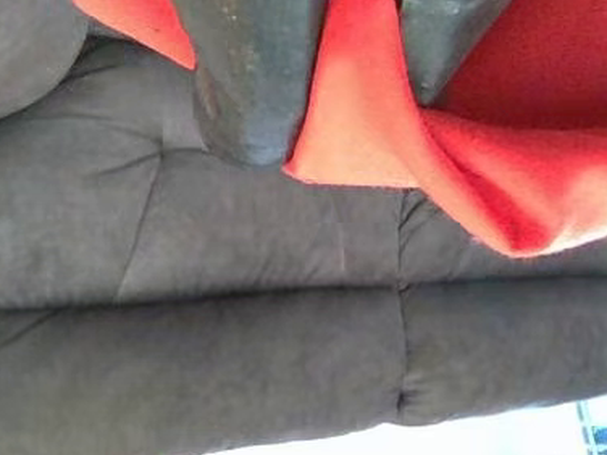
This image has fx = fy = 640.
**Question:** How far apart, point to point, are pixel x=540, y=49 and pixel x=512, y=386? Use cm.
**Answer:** about 99.1 cm

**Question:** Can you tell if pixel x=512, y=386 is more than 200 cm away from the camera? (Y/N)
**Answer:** N

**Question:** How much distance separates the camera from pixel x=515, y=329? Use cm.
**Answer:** about 99.8 cm

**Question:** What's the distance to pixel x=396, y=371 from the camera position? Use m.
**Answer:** about 0.943 m

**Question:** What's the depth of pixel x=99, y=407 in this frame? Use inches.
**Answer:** about 29.7 in

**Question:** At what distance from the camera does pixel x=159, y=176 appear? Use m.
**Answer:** about 0.790 m

